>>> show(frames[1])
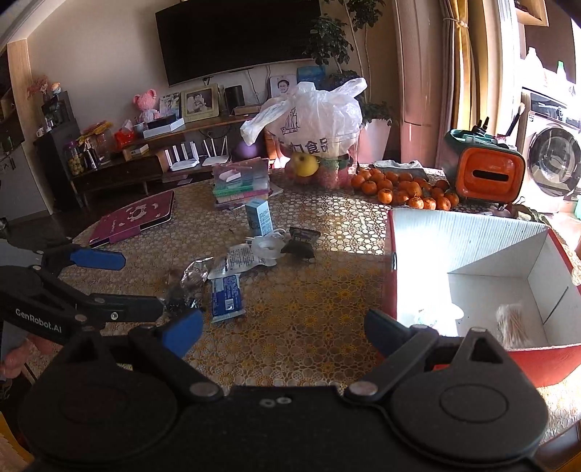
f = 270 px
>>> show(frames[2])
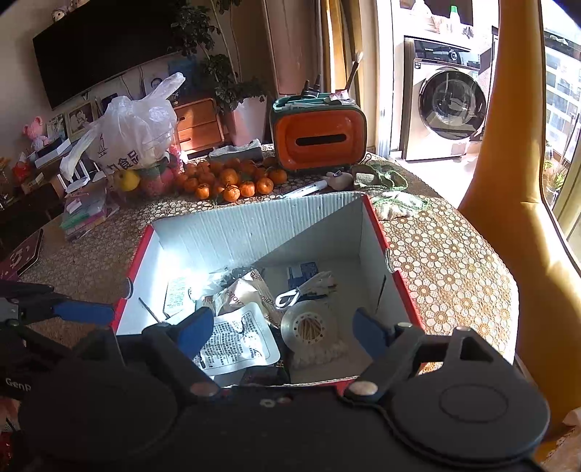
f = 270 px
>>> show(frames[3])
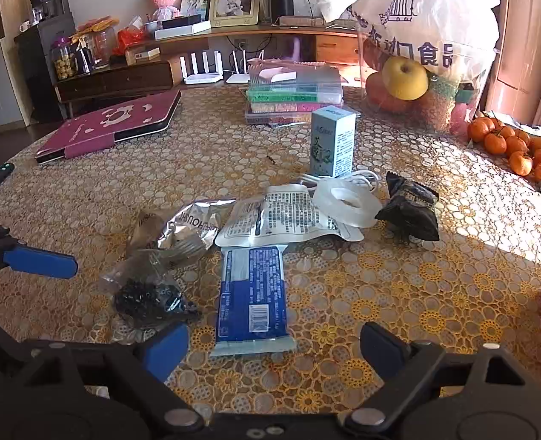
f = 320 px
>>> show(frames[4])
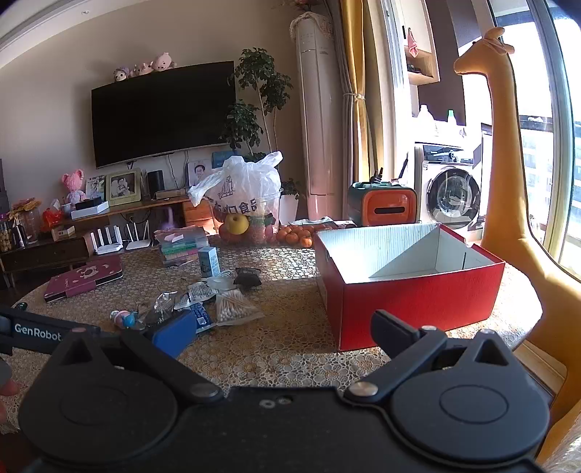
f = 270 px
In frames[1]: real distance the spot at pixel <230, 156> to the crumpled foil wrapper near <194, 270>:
168 cm.
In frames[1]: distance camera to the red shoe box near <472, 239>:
32 cm.
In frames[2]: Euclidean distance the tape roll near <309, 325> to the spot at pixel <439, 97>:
169 cm.
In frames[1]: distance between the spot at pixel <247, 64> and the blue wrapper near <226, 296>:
183 cm.
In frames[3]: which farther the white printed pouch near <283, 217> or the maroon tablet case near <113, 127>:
The maroon tablet case.
